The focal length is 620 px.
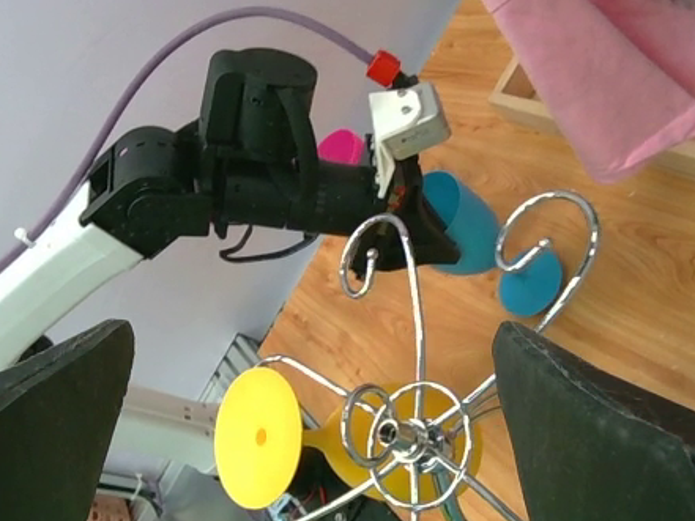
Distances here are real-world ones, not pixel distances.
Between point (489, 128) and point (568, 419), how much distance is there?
0.727 meters

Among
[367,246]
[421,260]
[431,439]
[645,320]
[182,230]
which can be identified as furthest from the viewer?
[645,320]

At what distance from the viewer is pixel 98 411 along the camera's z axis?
0.129m

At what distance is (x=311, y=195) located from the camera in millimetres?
440

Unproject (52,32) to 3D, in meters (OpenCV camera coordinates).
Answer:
(-0.356, -0.276, 0.727)

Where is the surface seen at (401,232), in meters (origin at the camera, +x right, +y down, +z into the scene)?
(0.041, -0.022, 0.468)

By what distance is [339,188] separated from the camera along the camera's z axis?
447mm

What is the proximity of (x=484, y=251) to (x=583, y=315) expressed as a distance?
0.129 m

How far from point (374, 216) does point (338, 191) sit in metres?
0.032

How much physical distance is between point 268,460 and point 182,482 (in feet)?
2.345

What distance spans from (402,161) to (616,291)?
0.277m

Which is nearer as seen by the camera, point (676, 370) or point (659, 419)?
point (659, 419)

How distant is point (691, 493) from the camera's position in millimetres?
69

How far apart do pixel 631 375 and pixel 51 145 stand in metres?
0.712

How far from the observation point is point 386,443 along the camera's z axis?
27.5 cm

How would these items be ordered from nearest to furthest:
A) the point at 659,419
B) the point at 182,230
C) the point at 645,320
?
the point at 659,419, the point at 182,230, the point at 645,320

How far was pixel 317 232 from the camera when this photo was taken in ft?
1.529

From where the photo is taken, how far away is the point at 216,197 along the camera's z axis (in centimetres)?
43.0

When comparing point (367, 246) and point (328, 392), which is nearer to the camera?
point (367, 246)

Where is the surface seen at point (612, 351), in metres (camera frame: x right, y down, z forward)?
(0.242, 0.083, 0.563)

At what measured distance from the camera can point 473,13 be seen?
90.4 cm

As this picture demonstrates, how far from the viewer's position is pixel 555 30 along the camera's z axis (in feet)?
1.158

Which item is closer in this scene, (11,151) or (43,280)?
(43,280)
